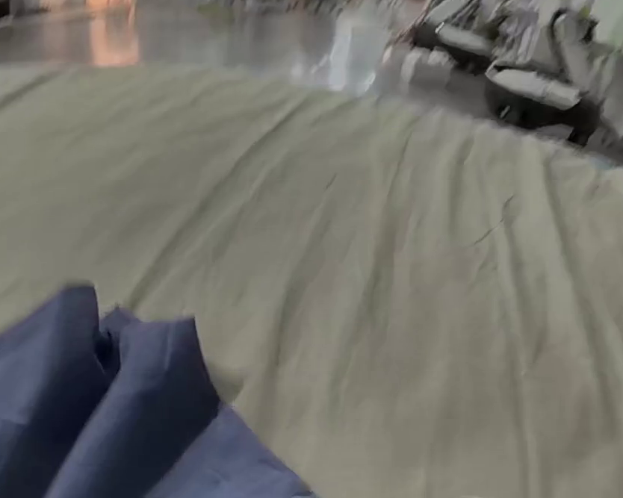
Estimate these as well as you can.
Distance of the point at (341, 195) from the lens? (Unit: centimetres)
41.1 cm
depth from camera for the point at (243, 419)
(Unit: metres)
0.210 m
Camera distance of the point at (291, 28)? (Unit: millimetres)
4150 mm
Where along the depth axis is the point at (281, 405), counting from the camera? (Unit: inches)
8.7 in
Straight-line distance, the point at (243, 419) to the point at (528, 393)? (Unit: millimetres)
184 mm
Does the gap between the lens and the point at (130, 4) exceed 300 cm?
yes
